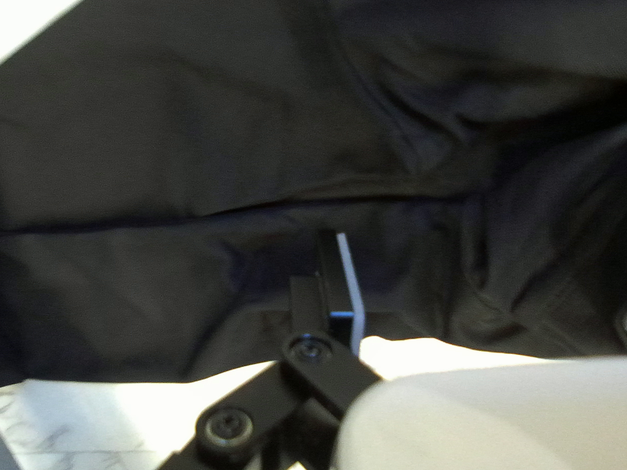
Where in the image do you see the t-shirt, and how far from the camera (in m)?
(125, 125), 0.275 m

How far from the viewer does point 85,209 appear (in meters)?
0.31

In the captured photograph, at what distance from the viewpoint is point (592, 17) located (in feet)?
0.56

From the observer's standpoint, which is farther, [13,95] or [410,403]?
[13,95]

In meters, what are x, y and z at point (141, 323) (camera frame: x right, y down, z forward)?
(-0.114, 0.059, 0.333)

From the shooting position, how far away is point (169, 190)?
0.28m

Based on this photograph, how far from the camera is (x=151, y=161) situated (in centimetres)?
27.6

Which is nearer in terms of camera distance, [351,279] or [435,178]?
[351,279]

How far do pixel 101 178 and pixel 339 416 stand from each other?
25.1cm

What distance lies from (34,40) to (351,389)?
278 millimetres

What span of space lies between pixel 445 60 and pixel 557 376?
139 mm

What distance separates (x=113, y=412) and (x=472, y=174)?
1.082 ft

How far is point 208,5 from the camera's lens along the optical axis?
0.757ft

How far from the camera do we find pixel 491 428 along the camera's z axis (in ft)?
0.23

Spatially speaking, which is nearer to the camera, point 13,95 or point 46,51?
point 46,51

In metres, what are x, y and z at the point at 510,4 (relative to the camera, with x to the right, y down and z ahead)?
(0.064, -0.075, 0.179)

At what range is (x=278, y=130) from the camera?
0.795 ft

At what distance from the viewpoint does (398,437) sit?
6.9 cm
